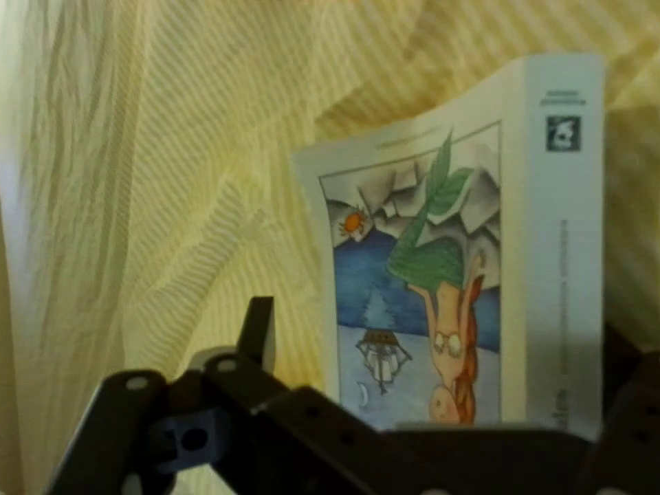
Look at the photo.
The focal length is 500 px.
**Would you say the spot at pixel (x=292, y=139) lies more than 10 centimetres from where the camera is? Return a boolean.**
True

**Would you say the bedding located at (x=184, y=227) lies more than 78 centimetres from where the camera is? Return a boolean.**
False

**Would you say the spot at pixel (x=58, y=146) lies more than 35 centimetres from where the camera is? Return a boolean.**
True

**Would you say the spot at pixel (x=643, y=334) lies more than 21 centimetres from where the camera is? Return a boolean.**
False

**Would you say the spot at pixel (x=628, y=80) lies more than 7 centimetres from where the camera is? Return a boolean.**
True

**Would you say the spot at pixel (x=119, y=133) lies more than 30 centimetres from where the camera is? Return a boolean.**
True

